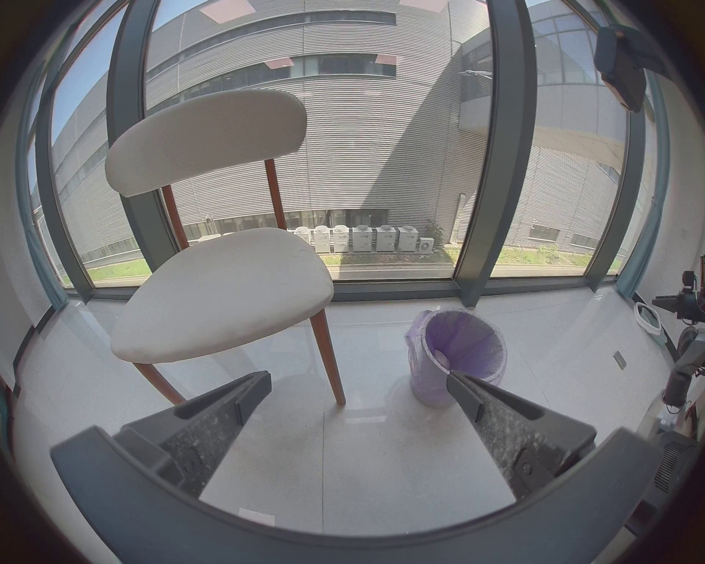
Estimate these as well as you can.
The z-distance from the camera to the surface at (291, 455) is 38.8 cm.
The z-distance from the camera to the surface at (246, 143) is 33.6 cm.
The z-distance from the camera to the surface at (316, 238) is 78.3 cm.
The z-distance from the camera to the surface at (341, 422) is 47.3 cm.
